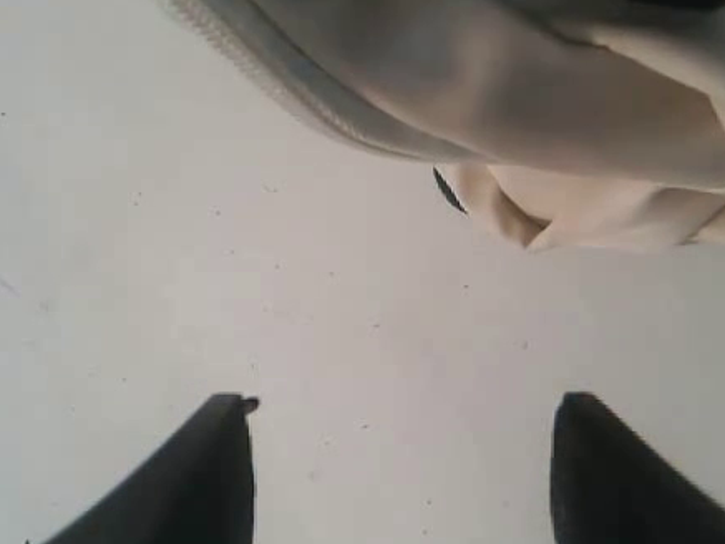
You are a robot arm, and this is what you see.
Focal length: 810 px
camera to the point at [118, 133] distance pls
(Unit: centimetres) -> about 28.4 centimetres
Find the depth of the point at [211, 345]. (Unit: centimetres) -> about 27.6 centimetres
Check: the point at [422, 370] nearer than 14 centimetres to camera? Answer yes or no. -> no
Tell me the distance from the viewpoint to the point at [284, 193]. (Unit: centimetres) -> about 27.0 centimetres
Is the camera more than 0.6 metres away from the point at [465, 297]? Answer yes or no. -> no
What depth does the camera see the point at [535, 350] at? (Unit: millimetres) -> about 252 millimetres
